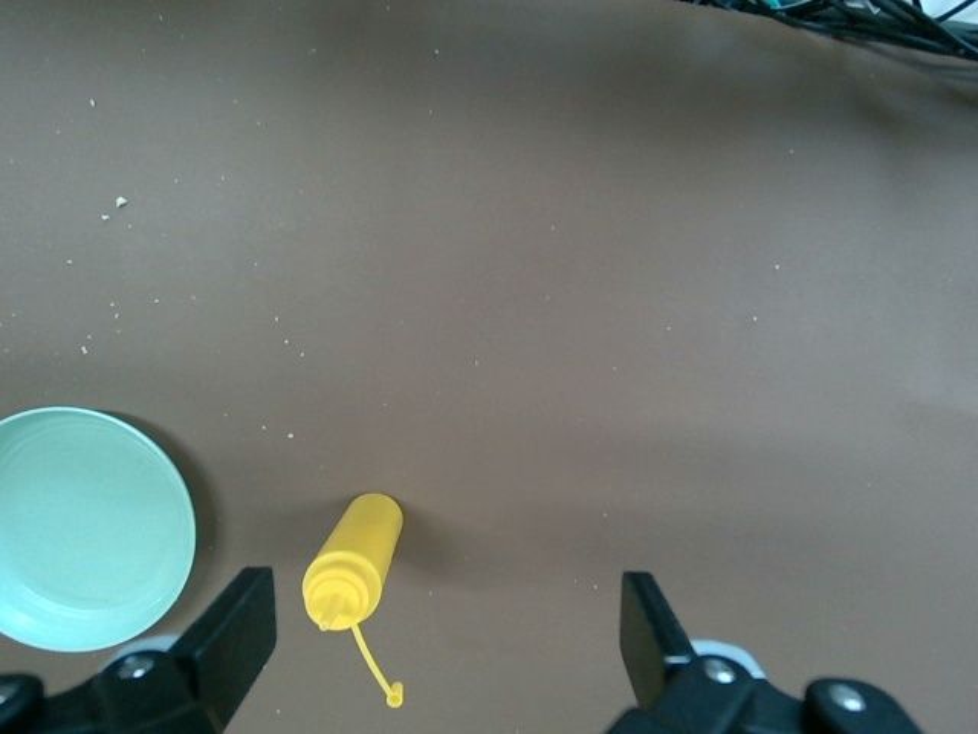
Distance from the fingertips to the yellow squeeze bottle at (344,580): 21.1 centimetres.
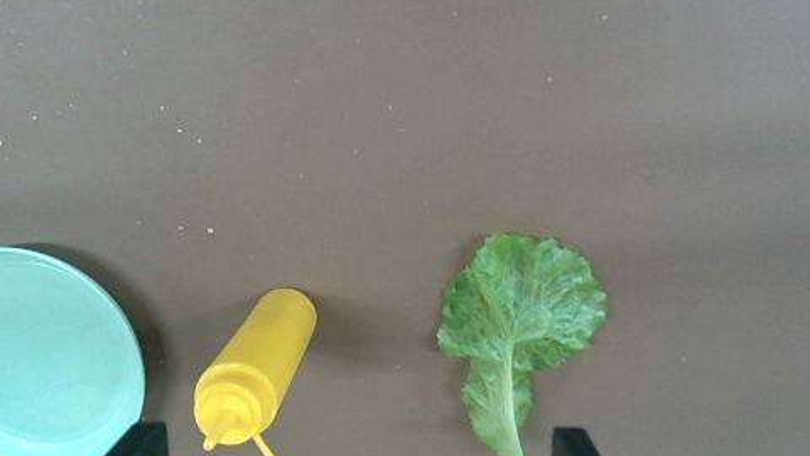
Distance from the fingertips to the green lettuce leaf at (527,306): 32.4 centimetres.
